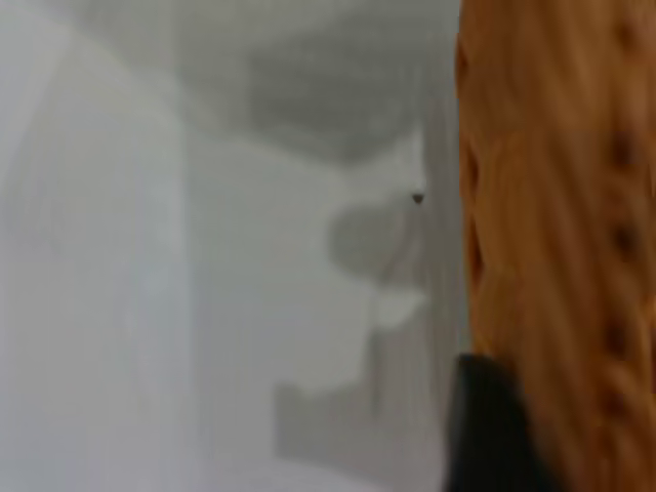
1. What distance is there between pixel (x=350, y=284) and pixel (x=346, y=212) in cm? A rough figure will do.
about 3 centimetres
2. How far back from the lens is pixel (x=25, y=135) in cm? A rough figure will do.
about 26 centimetres
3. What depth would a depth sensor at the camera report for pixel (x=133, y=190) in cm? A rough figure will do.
about 26 centimetres
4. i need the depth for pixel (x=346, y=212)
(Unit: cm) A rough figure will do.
about 24 centimetres
